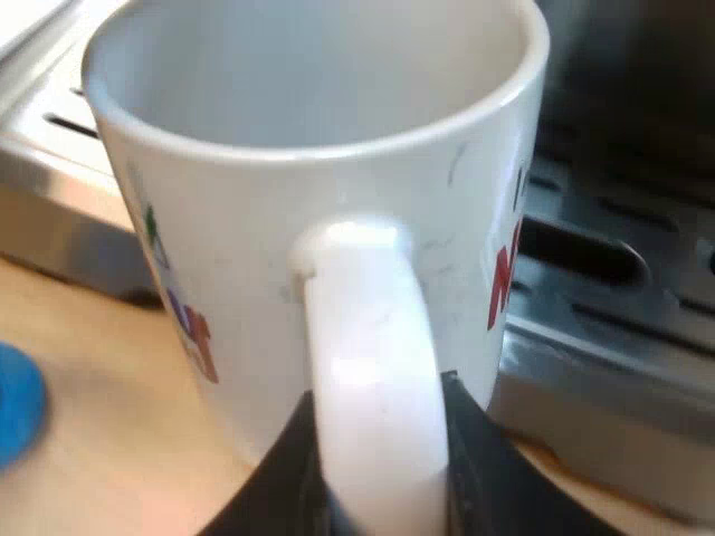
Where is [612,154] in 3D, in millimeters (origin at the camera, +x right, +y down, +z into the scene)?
(92, -47, 258)

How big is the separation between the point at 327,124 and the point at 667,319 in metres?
0.125

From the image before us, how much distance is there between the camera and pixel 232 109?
16.6cm

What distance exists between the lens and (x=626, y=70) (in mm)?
252

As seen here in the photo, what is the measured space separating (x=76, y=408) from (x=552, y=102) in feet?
0.691

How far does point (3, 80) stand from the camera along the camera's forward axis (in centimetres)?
24.8

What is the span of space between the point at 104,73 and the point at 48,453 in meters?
0.155

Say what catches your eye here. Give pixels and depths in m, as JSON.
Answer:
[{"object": "wooden table", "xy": [101, 458], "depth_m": 0.234}, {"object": "slotted metal drip tray", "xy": [603, 290], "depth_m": 0.222}, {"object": "white mug handle", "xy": [374, 380], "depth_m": 0.087}]

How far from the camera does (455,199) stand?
116 mm

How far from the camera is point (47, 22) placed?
270 millimetres

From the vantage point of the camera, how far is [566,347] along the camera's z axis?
0.209m

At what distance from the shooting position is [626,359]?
0.687 ft

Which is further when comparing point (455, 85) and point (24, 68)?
point (24, 68)

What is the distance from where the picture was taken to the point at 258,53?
6.37 inches

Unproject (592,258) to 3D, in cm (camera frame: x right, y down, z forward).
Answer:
(7.7, -0.7, 23.6)

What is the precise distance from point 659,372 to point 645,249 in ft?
0.154

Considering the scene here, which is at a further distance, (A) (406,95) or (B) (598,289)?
(B) (598,289)

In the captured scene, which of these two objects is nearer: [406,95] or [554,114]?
[406,95]
